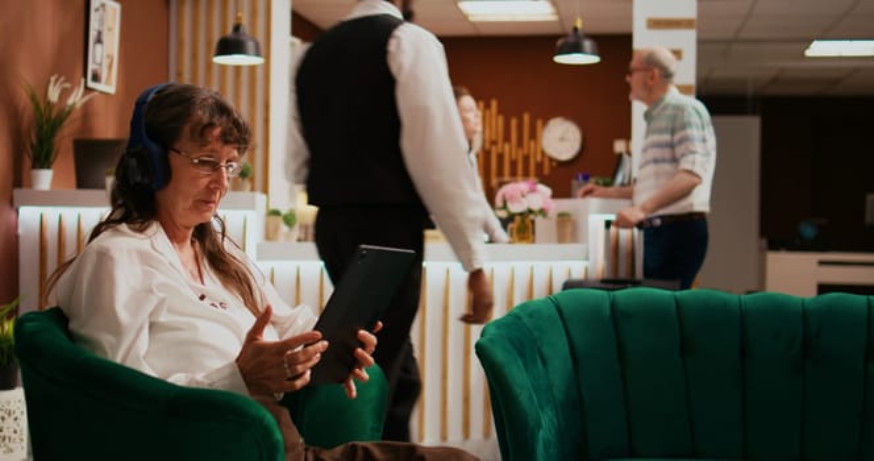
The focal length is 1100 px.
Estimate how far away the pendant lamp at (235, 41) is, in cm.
614.1
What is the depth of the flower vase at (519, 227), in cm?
518.4
